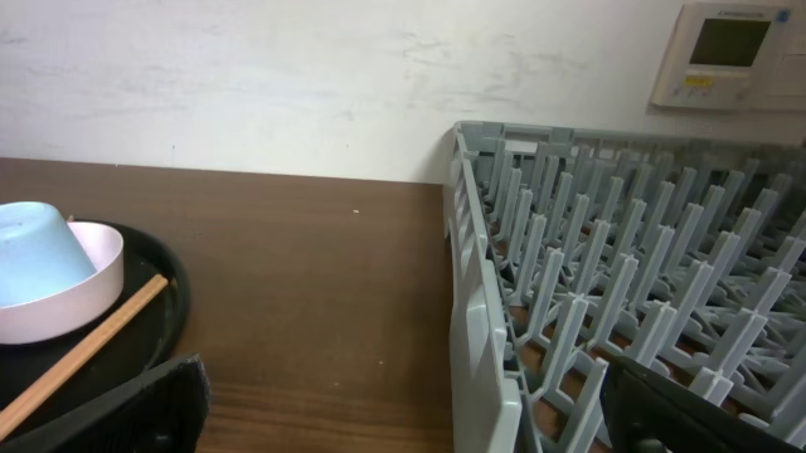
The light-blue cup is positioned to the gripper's left.
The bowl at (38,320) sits 33.5 cm from the gripper's fingertips.
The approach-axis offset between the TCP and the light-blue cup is 19.0 cm.
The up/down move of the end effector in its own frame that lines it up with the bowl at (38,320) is 11.6 cm down.
